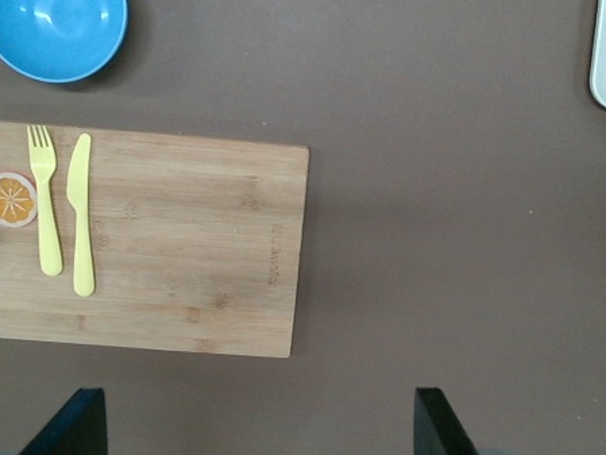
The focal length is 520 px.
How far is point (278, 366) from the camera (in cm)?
60.5
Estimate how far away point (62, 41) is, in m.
0.510
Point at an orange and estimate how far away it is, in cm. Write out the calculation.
Pixel: (10, 199)
Opposite edges: (9, 172), (9, 226)
Apparent span = 226 - 172 = 54 px
Physical span ≈ 5.7 cm
Distance = focal length · physical span / apparent span = 520 · 5.7 / 54 = 54.9 cm
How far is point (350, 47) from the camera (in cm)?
53.7
